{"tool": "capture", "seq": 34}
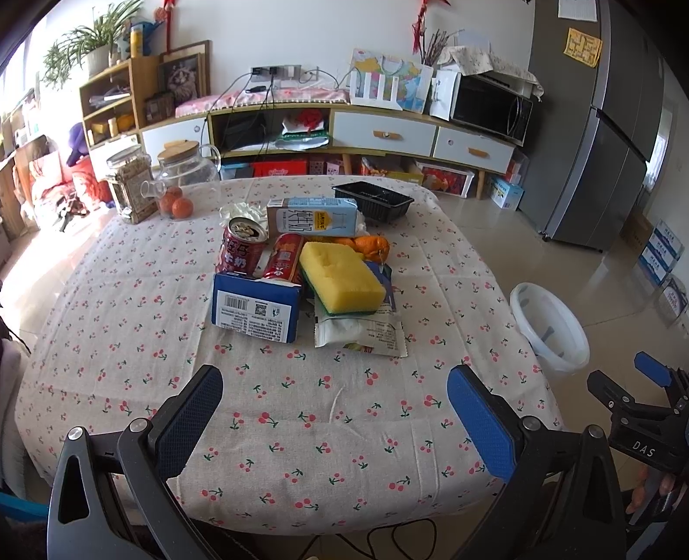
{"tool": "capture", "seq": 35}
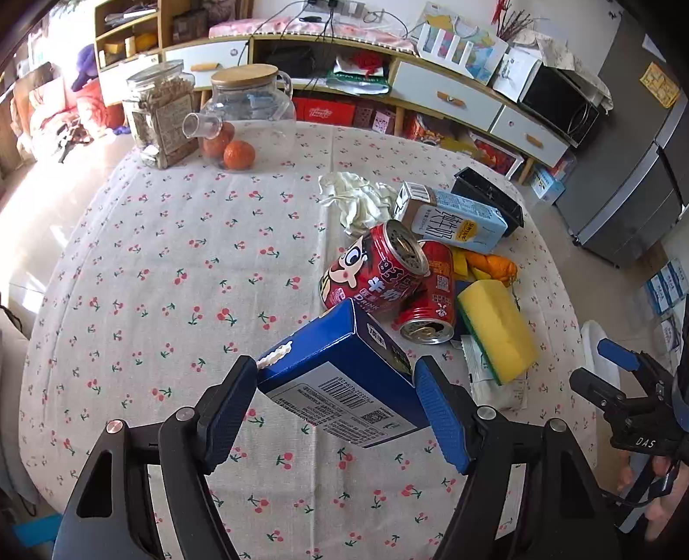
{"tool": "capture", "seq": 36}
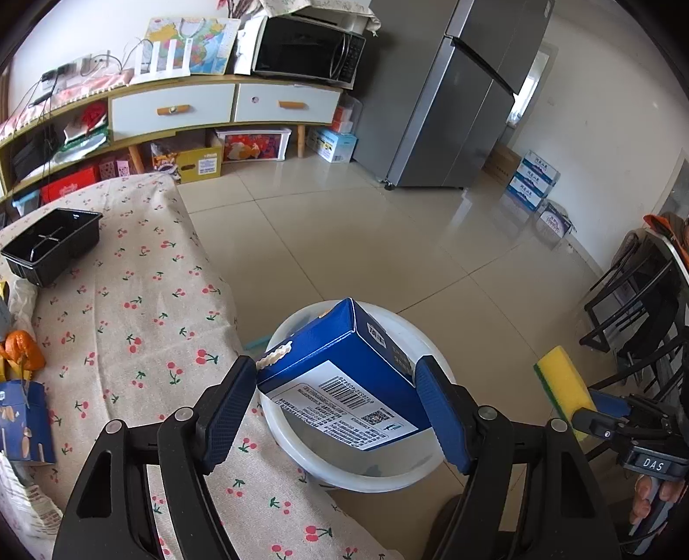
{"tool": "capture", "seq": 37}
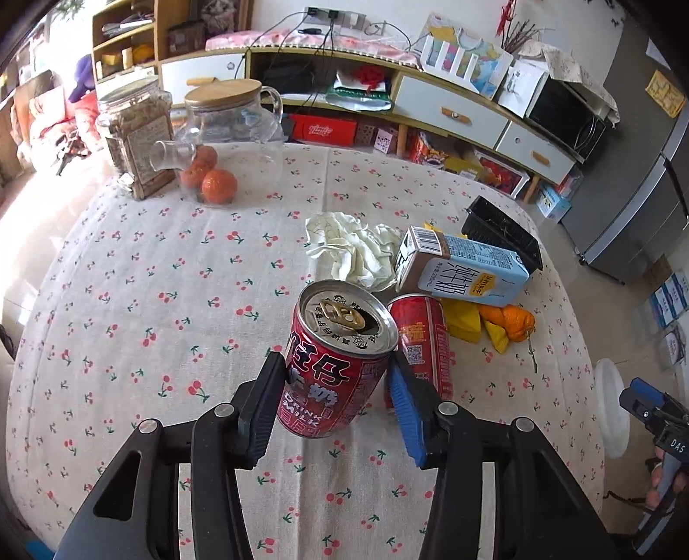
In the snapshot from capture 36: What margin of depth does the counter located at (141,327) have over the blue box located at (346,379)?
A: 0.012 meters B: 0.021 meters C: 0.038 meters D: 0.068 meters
D
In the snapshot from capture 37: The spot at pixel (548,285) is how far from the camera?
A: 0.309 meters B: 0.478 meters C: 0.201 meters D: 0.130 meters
A
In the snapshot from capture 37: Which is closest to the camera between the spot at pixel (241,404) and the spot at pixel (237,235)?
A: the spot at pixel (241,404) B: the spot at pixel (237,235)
A
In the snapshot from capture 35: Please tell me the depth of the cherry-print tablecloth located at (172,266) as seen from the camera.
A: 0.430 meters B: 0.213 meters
B
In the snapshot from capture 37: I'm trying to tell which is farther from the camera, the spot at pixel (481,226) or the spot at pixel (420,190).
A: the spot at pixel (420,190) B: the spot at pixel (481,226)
A
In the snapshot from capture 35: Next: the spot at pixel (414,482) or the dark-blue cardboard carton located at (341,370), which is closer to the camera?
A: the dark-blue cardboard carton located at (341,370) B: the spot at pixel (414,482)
A
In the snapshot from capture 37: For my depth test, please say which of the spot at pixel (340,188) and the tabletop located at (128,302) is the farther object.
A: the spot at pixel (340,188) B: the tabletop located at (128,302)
A
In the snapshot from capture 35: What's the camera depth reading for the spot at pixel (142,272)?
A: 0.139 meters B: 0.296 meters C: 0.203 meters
C
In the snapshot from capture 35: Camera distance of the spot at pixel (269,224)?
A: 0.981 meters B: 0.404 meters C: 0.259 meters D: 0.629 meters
C
